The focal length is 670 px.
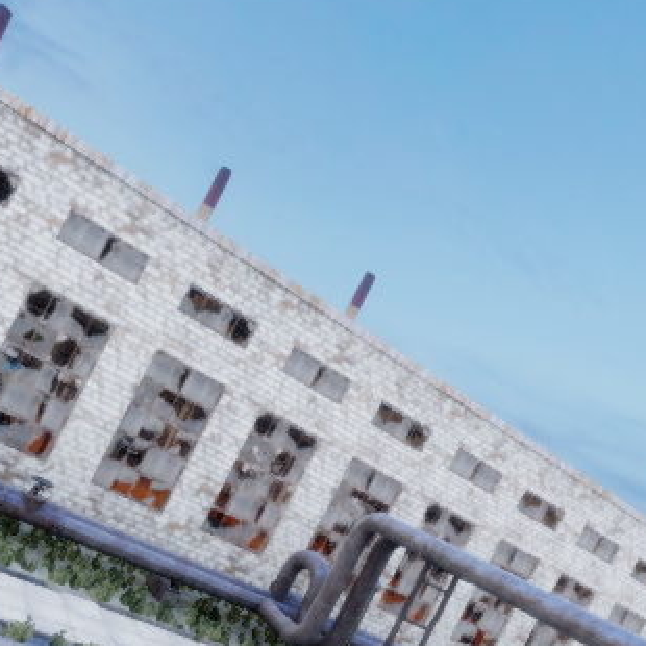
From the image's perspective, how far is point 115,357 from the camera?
2177cm

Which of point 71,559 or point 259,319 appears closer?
point 71,559

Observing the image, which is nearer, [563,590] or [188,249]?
[188,249]

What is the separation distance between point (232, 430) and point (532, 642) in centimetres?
3834

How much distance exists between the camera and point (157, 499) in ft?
83.2

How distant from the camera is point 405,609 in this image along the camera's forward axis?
15.4 m

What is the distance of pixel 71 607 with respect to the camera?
14.0 m

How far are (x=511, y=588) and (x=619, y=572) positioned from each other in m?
24.5

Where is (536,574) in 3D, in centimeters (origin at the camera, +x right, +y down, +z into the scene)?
(999, 1199, 3128)

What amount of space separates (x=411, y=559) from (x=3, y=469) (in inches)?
1484

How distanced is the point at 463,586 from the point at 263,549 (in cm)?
1021

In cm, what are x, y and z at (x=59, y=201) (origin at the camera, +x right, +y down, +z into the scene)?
(-828, -366, 2097)

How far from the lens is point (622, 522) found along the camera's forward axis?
33.8 m

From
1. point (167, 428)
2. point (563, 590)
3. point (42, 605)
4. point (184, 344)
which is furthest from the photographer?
point (563, 590)

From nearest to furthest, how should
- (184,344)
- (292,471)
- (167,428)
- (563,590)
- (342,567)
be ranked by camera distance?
1. (342,567)
2. (184,344)
3. (167,428)
4. (292,471)
5. (563,590)

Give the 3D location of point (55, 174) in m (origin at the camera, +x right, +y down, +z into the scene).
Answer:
(-8.34, -4.44, 20.93)

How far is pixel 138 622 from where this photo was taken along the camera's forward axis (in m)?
15.5

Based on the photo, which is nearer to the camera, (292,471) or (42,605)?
(42,605)

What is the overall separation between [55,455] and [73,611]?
25.9ft

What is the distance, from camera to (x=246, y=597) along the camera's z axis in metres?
19.4

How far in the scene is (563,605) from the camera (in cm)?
1240

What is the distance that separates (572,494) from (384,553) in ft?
55.5

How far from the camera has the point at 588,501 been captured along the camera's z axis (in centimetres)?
3263
